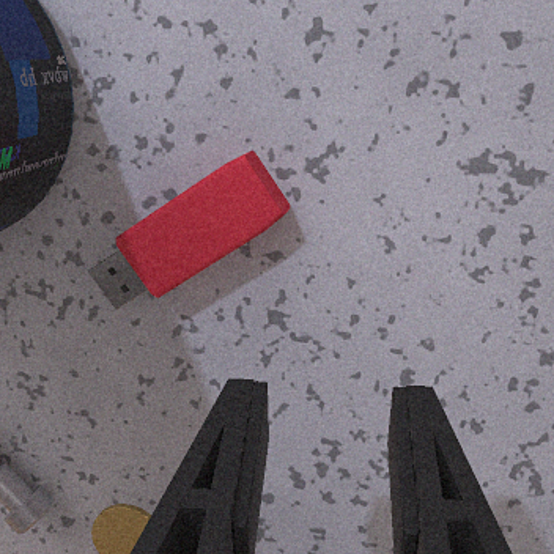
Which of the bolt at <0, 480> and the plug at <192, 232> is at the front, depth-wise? the plug
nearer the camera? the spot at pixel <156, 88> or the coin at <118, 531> the spot at pixel <156, 88>
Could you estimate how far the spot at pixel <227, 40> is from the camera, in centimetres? 16.0 cm
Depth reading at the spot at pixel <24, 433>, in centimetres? 20.6 cm
